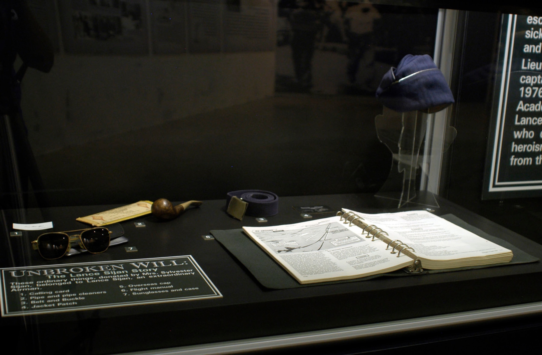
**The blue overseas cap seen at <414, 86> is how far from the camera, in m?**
1.598 m

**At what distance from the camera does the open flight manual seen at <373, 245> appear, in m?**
1.361 m

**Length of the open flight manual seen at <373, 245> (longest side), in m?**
0.449 m

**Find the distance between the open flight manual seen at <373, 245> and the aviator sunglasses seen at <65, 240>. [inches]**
21.0 in

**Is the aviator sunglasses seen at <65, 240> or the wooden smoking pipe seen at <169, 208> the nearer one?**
the aviator sunglasses

